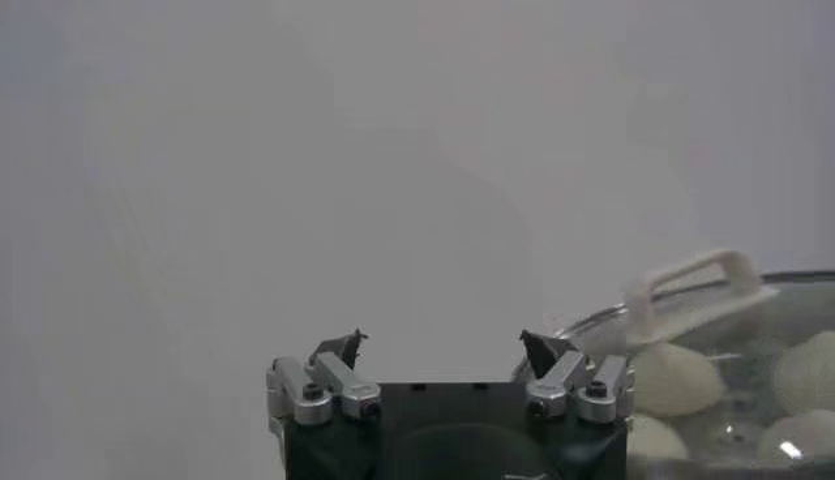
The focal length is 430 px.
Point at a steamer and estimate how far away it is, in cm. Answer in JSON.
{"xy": [744, 286], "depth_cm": 38.9}
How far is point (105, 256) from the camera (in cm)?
59.8
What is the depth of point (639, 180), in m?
0.61
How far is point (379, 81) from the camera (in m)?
0.59
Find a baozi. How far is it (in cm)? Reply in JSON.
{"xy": [673, 377], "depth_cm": 35.6}
